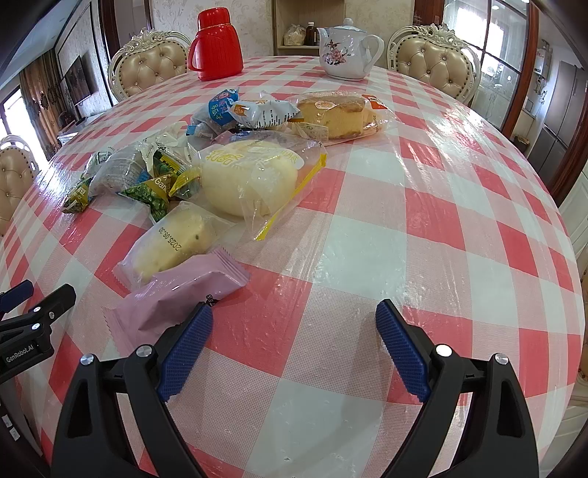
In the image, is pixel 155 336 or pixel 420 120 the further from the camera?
pixel 420 120

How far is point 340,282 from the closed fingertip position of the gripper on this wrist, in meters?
0.029

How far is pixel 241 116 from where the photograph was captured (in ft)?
0.548

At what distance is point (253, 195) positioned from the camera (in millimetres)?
129

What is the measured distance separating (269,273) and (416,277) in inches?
3.68

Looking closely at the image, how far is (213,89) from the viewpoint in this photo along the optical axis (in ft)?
1.313

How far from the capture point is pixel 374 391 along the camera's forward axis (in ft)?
0.301

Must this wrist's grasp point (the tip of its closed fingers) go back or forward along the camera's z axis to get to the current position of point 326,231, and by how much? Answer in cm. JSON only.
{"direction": "forward", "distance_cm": 2.3}

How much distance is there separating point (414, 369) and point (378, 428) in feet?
0.151

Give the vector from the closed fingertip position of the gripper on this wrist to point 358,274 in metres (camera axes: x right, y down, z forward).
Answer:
(0.037, -0.018, 0.004)

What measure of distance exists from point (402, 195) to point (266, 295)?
139 millimetres

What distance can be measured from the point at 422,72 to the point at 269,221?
129.1 centimetres

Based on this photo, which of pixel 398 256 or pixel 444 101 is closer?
pixel 398 256

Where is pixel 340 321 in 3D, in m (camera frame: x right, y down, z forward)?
(0.024, 0.042, 0.116)

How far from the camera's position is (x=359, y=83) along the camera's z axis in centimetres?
41.6

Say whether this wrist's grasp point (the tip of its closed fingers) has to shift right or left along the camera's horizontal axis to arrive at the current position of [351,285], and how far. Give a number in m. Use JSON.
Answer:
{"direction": "right", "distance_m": 0.032}

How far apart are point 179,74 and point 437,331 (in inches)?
59.99

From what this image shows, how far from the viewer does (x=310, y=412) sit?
0.087m

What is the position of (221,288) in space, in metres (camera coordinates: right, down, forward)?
(-0.040, 0.024, 0.115)

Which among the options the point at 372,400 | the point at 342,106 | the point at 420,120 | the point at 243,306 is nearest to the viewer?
the point at 372,400

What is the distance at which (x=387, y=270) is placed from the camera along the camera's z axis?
13.4 cm

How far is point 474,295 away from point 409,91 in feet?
1.756

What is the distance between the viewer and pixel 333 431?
0.080m

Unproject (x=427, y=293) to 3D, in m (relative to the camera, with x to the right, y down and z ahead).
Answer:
(0.083, 0.031, 0.123)

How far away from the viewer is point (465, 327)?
106 mm

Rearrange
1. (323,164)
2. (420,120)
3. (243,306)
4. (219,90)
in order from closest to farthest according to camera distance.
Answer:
(243,306), (323,164), (420,120), (219,90)

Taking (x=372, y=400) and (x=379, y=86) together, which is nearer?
(x=372, y=400)
